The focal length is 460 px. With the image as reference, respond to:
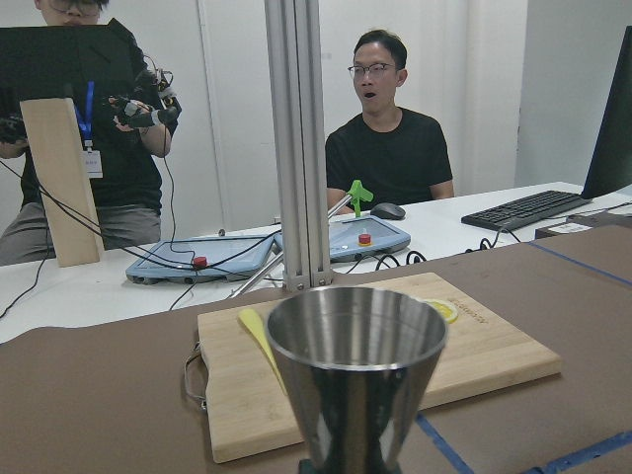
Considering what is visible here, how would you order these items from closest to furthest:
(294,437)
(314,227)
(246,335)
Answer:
(294,437) → (246,335) → (314,227)

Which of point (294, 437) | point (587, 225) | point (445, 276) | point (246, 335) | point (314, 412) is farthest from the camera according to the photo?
point (587, 225)

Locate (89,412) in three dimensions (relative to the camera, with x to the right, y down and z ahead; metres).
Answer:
(-0.213, 0.162, 0.431)

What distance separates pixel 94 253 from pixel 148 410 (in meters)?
0.826

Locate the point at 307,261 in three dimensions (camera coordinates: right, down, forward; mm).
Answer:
(-12, 30, 637)

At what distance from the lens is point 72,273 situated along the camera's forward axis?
1.082 metres

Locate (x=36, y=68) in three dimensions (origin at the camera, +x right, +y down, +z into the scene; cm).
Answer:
(-61.3, -37.4, 99.8)

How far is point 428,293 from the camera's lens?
1.932 feet

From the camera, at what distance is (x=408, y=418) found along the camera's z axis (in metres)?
0.115

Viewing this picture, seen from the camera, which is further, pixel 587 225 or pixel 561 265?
pixel 587 225

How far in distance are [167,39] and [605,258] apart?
7.118ft

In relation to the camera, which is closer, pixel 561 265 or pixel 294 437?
pixel 294 437

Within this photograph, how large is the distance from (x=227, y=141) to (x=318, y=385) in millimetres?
2461

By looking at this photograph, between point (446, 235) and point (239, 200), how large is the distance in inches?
62.86

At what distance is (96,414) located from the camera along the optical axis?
42.7 centimetres

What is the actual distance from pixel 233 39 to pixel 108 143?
115.8cm

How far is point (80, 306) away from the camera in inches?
35.38

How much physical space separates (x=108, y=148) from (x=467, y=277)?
1.214 metres

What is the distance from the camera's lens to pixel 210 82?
2338 mm

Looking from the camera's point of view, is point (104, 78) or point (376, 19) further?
point (376, 19)

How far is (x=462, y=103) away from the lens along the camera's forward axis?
2555 millimetres

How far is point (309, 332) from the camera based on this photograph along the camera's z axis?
0.469 feet

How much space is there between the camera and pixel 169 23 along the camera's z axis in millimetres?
2216
